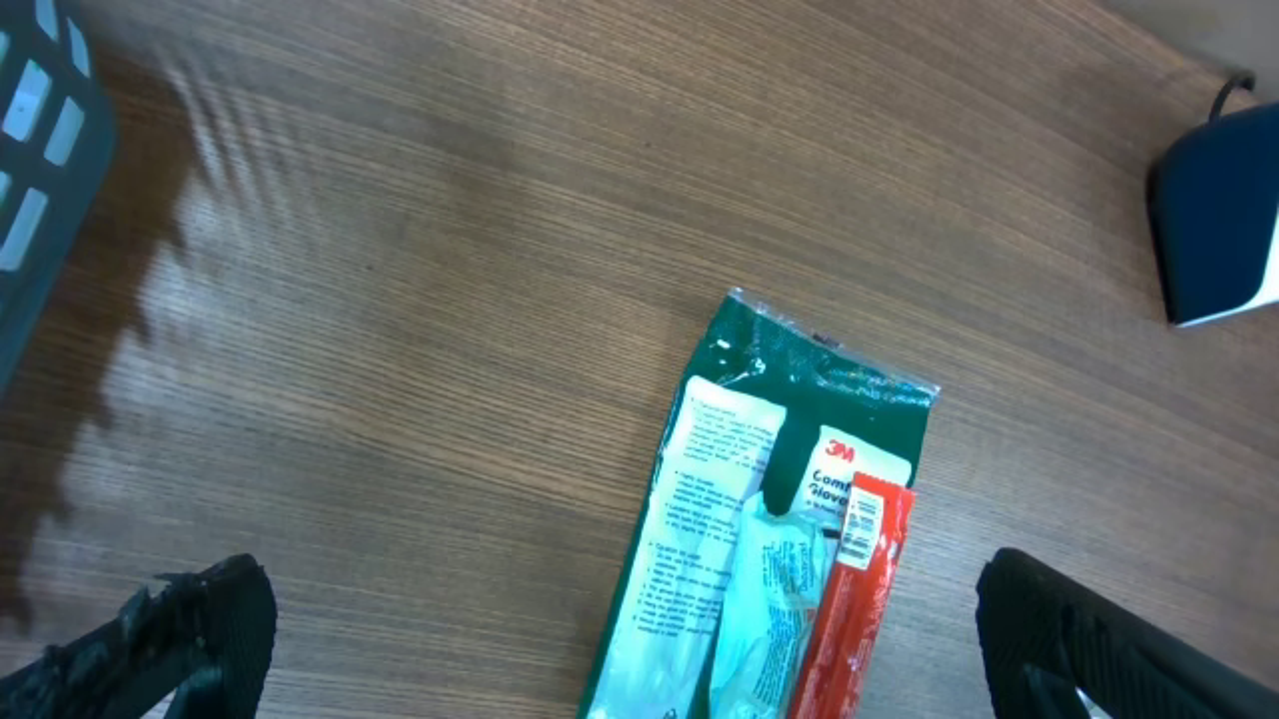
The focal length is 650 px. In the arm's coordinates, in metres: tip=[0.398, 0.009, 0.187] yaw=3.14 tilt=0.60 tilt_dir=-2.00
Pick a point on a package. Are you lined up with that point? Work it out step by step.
Package: at (882, 502)
Going straight down, the gripper lands at: (515, 471)
Gap right in the image ≈ 0.179 m
Gap up in the image ≈ -0.017 m
Image right, in the arm's axes = (cos(yaw), sin(yaw)) = (cos(3.14), sin(3.14)) = (-1.000, 0.002)
Image up, in the arm's axes = (-sin(yaw), cos(yaw)) = (-0.002, -1.000)
Move = gap right · image right + gap up · image up = 0.179 · (-1.000, 0.002) + (-0.017) · (-0.002, -1.000) = (-0.179, 0.017) m
Target = tip + move = (0.398, 0.009) + (-0.179, 0.017) = (0.219, 0.026) m
Distance to move = √((-0.179)² + 0.017²) = 0.180 m
Lined up (within 0.02 m)? 0.180 ≥ 0.02, so no
